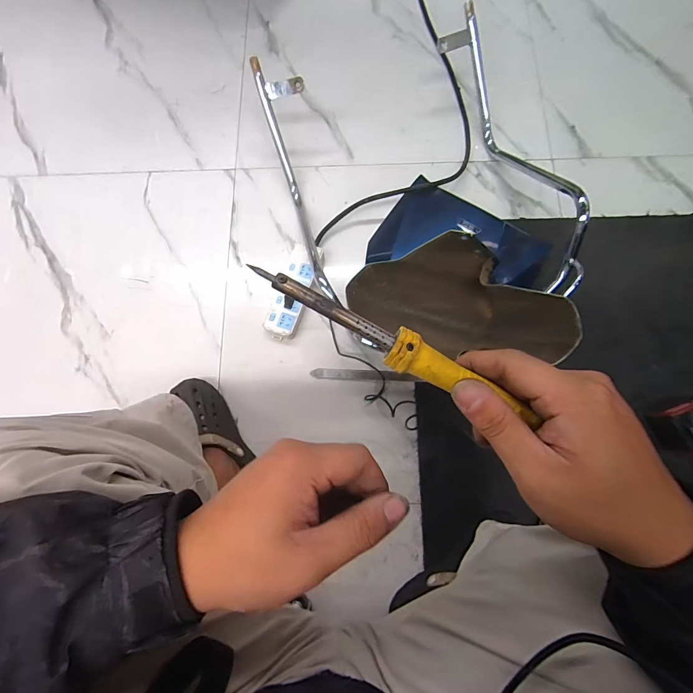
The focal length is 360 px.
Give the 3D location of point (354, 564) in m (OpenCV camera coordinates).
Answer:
(0.015, 0.423, 0.689)

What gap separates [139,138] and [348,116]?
0.55 metres

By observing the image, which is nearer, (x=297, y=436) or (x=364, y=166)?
(x=297, y=436)

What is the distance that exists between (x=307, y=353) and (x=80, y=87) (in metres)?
0.98

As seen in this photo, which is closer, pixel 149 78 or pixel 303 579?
pixel 303 579

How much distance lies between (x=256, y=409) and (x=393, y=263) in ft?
1.41

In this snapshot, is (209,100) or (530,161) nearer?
(530,161)

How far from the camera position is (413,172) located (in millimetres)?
875

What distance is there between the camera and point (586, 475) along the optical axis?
178 mm

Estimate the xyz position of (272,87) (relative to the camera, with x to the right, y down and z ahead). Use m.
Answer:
(-0.162, -0.564, 0.774)

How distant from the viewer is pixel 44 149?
0.92m

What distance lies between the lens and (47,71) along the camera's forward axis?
3.229ft

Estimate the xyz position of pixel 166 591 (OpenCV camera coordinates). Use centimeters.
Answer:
(-9.4, 12.7, 18.5)

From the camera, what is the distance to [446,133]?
2.876 ft

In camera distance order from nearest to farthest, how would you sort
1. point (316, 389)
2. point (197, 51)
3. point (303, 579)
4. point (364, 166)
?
point (303, 579), point (316, 389), point (364, 166), point (197, 51)

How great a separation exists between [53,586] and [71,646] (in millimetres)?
30

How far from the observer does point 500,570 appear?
0.37 metres

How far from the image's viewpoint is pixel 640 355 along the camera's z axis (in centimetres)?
73.3

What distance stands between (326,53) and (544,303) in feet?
2.99

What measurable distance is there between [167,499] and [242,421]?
23.14 inches

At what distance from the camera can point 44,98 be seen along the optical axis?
37.91 inches

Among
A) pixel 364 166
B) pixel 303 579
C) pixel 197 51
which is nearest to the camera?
pixel 303 579

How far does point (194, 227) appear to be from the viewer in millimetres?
864
